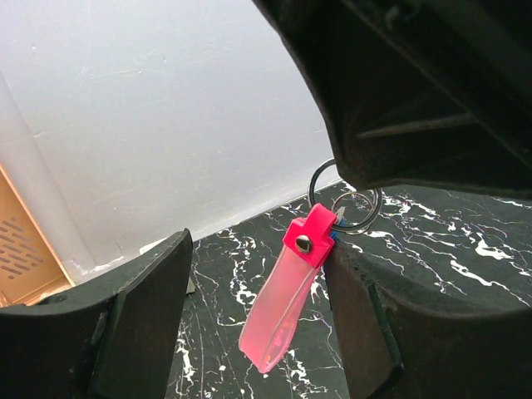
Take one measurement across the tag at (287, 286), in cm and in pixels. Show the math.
Actual size ≈ 1.8 cm
Opposite edges: (268, 278), (306, 295)
Size in pixels = sqrt((306 - 268)^2 + (295 - 278)^2) = 42 px
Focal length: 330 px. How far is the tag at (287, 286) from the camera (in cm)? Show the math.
Depth = focal length * actual size / size in pixels = 330 * 1.8 / 42 = 14.1 cm
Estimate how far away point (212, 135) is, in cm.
55.2
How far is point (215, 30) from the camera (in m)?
0.49
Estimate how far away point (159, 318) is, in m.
0.10
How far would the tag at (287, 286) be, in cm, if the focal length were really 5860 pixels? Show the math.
Depth = focal length * actual size / size in pixels = 5860 * 1.8 / 42 = 251.1 cm
